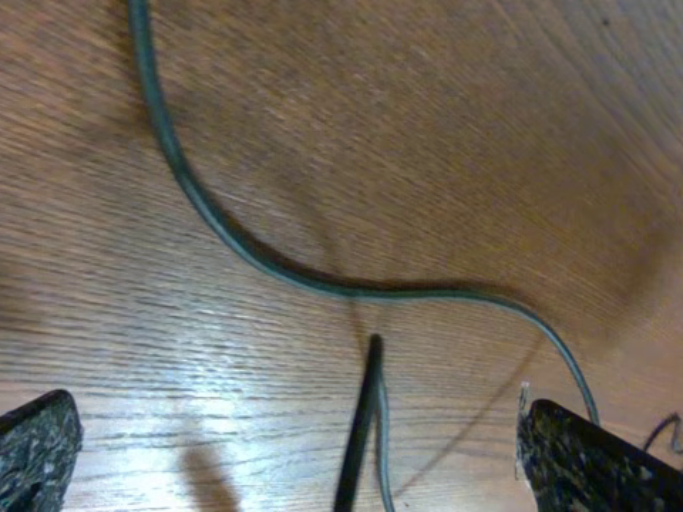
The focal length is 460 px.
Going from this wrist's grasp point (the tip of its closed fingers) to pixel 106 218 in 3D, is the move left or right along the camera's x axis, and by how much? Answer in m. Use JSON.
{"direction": "left", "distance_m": 0.044}

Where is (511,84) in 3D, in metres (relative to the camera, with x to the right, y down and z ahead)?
(0.054, -0.055, 0.151)

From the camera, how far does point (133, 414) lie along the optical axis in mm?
122

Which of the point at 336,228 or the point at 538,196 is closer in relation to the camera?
the point at 336,228

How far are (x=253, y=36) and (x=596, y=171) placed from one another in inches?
6.38

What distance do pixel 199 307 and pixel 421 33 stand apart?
0.309 ft

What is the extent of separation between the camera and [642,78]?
0.628 feet

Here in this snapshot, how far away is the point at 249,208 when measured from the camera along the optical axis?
117mm

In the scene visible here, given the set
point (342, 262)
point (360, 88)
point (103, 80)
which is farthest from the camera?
point (342, 262)

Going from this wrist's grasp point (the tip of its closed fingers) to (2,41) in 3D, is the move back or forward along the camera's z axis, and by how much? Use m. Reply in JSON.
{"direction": "back", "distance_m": 0.018}

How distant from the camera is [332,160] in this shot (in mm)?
125

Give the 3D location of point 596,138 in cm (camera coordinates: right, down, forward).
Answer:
(10.2, -4.7, 19.1)

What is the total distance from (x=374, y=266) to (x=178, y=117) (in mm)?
77

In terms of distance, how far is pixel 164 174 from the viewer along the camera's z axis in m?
0.101

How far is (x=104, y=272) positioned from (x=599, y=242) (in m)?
0.218

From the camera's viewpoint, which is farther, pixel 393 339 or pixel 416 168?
pixel 393 339

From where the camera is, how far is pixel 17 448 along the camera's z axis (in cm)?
7.0

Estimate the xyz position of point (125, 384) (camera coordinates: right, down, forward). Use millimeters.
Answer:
(-56, 34, 117)

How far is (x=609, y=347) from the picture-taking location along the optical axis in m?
0.291

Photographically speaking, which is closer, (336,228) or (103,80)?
(103,80)

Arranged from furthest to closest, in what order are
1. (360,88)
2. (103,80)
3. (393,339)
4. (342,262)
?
(393,339)
(342,262)
(360,88)
(103,80)

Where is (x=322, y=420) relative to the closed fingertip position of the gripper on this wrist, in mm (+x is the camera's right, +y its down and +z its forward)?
(0, 26, 73)

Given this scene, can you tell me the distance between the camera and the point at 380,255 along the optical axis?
0.149 m

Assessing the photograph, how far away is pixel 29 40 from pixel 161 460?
0.114 m

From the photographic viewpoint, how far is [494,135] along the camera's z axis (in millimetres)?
157

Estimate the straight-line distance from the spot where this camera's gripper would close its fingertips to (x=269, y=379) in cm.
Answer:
5.2

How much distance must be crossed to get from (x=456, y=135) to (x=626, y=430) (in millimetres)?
358
